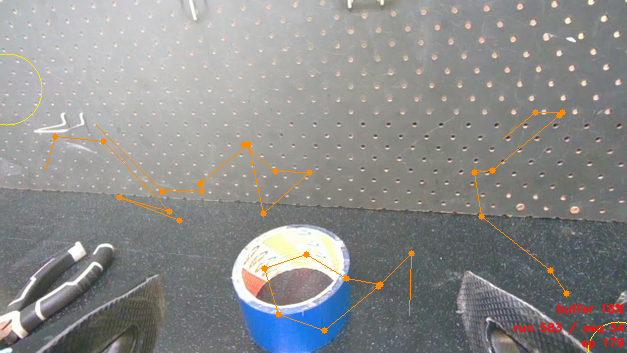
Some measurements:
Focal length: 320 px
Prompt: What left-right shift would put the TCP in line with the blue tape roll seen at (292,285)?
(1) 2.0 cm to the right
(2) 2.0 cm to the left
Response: (2)

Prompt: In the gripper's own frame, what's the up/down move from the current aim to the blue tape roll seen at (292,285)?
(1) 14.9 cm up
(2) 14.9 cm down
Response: (2)

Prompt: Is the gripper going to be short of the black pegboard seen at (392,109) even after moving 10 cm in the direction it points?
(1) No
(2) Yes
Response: (2)

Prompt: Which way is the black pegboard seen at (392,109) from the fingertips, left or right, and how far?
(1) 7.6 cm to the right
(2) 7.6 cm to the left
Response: (1)

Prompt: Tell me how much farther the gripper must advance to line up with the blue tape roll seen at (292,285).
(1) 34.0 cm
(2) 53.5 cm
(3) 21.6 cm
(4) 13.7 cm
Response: (4)

